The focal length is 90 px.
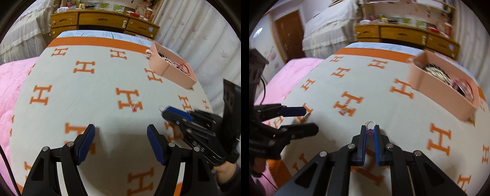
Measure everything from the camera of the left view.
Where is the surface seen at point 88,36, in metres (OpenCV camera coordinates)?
(-0.118, -0.241, 0.265)

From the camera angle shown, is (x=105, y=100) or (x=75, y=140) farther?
(x=105, y=100)

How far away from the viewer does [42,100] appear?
122 mm

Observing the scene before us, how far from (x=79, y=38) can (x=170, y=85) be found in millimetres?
335

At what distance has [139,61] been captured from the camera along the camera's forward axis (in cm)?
24.8

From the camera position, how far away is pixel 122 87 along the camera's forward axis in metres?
0.179

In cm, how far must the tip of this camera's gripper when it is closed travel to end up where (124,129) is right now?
1.3

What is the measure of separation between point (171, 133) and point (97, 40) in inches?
13.58

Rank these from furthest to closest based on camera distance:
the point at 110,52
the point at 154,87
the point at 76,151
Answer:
the point at 110,52 → the point at 154,87 → the point at 76,151

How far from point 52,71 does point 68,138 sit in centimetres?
14.9

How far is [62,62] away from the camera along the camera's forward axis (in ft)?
0.578

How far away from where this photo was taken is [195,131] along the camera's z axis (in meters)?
0.095

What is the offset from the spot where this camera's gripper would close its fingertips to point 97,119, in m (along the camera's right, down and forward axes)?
(-0.034, -0.009, 0.005)

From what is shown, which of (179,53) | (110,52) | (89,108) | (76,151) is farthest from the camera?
(179,53)

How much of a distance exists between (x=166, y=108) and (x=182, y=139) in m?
0.079

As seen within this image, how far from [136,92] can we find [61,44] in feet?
0.941

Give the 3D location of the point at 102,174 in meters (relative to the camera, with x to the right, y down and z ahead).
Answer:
(-0.024, 0.099, 0.097)

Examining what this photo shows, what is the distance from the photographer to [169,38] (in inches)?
25.66

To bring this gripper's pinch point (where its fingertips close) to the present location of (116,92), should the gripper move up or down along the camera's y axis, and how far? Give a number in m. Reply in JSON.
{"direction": "up", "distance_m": 0.053}

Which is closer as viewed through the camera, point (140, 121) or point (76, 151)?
point (76, 151)

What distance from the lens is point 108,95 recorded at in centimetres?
16.2

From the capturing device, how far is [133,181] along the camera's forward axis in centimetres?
9.9

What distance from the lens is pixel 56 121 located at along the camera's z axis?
4.53 inches

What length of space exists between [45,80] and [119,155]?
19.8cm

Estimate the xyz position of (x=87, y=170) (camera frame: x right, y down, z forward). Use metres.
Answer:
(-0.044, 0.092, 0.095)

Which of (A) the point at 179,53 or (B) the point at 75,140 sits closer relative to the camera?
(B) the point at 75,140

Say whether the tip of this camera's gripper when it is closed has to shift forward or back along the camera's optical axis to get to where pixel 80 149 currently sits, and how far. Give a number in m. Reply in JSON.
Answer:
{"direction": "back", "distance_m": 0.062}
